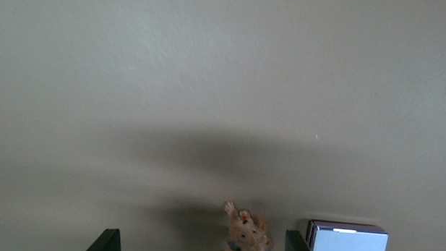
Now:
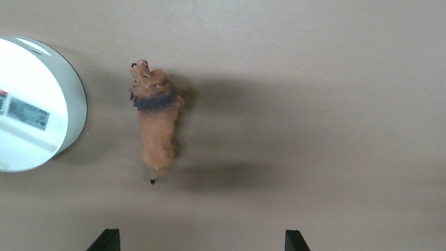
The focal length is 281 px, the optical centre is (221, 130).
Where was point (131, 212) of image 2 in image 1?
out of view
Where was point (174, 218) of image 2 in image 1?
out of view
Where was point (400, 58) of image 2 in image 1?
[60, 68]
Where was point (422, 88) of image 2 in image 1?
[90, 104]
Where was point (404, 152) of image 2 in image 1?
[81, 177]
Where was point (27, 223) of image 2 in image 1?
out of view
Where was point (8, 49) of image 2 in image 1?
out of view
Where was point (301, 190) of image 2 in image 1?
out of view
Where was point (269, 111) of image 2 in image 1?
out of view
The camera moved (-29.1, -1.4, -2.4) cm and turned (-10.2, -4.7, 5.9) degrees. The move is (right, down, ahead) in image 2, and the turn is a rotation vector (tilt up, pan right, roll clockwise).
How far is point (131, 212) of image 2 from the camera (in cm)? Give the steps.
Same point in image 1: out of view, so can't triangulate
Estimated depth ~ 30.6 cm
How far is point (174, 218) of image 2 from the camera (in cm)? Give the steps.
Same point in image 1: out of view, so can't triangulate
Estimated depth ~ 30.9 cm
